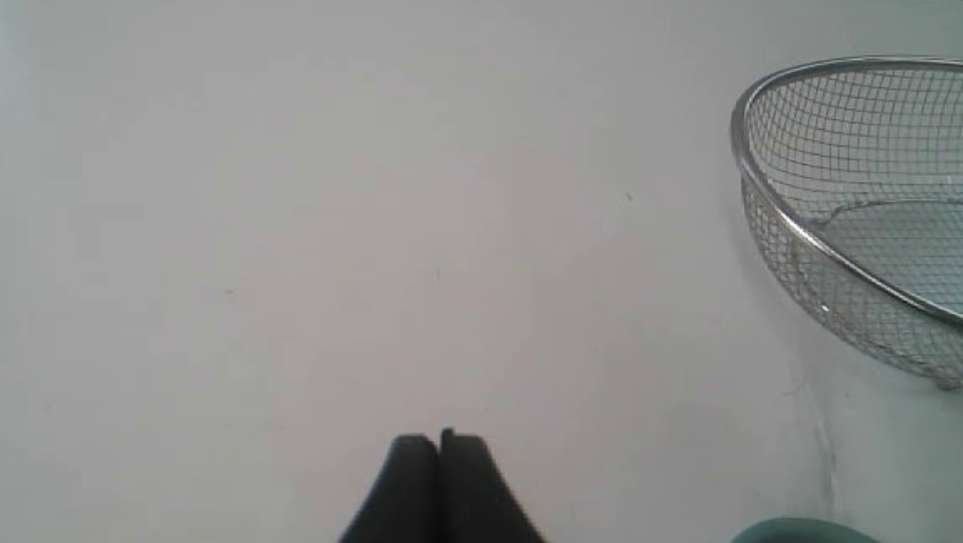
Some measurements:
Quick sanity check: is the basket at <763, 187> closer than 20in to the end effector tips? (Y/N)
Y

